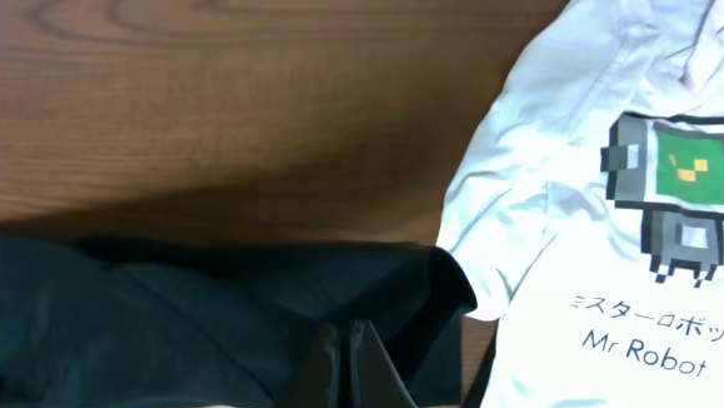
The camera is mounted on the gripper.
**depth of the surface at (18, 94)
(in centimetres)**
about 40.9 cm

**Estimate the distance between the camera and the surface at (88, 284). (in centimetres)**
about 36.1 cm

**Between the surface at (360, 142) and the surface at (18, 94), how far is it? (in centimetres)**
about 36.9 cm

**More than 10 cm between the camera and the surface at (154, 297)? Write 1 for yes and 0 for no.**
1

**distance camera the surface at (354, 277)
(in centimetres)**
about 35.1 cm

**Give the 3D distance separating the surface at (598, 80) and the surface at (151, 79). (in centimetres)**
about 39.9 cm

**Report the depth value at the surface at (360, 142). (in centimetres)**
about 36.6 cm

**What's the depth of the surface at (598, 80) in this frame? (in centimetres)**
about 31.5 cm

